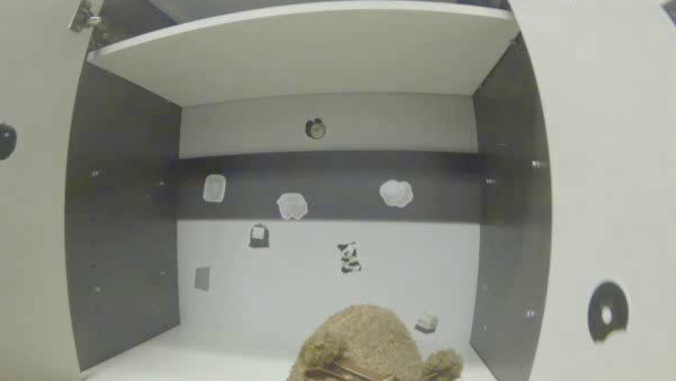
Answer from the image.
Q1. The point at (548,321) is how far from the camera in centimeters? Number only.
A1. 23.8

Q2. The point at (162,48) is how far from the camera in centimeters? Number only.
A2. 39.0

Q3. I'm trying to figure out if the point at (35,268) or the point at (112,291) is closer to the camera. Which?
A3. point at (35,268)

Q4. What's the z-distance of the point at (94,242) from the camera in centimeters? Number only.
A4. 37.6

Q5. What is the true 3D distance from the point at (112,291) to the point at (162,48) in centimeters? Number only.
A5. 37.2

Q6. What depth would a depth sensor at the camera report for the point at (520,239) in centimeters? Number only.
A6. 37.0

